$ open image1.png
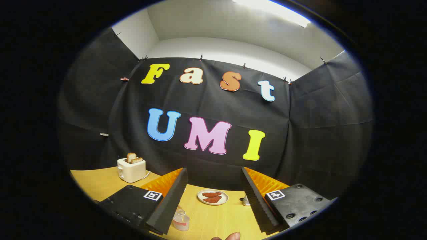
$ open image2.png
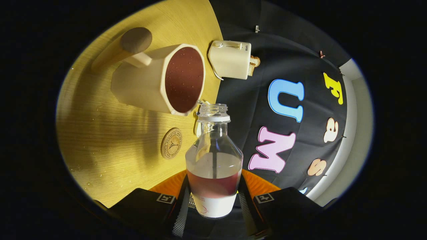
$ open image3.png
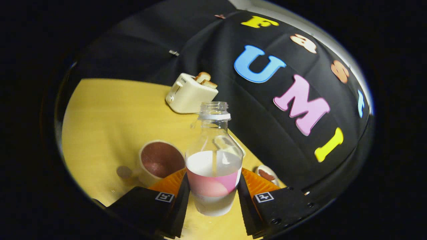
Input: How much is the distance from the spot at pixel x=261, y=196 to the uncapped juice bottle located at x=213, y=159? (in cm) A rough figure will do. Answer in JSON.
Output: {"answer_cm": 6}
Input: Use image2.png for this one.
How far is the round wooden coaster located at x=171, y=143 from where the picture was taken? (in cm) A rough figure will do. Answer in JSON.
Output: {"answer_cm": 25}
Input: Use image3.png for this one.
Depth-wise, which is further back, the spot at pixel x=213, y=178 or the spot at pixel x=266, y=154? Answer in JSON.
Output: {"answer": "spot at pixel x=266, y=154"}
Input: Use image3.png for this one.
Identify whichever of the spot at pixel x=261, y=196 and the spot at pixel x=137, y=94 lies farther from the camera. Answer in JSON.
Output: {"answer": "spot at pixel x=137, y=94"}
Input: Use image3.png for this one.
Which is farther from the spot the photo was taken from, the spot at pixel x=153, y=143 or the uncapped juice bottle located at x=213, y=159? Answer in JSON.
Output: {"answer": "spot at pixel x=153, y=143"}
